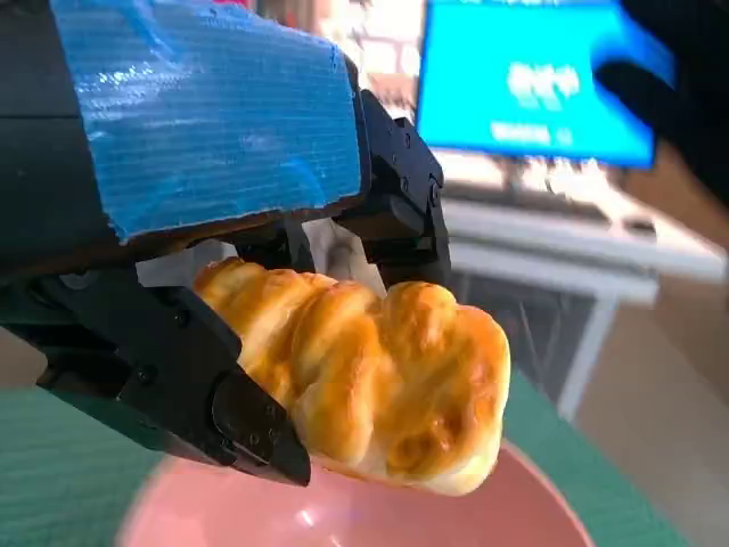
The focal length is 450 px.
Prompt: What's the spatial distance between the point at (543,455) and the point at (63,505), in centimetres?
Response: About 34.5 centimetres.

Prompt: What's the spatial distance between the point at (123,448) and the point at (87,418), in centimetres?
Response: About 4.9 centimetres.

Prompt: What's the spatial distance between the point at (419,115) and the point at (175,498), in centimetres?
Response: About 104.2 centimetres.

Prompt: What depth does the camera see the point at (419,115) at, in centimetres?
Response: About 108.7 centimetres.

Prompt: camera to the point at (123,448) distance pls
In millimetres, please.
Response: About 324 millimetres.

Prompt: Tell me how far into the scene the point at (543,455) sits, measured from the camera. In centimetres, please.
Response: About 36.1 centimetres.

